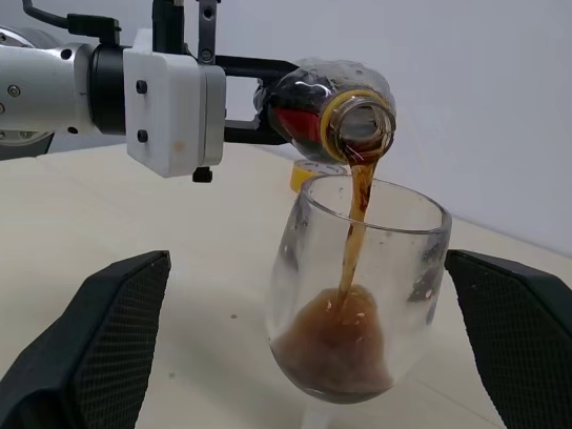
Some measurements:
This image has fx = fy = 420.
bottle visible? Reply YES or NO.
YES

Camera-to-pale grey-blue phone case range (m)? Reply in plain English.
There isn't a pale grey-blue phone case in this view.

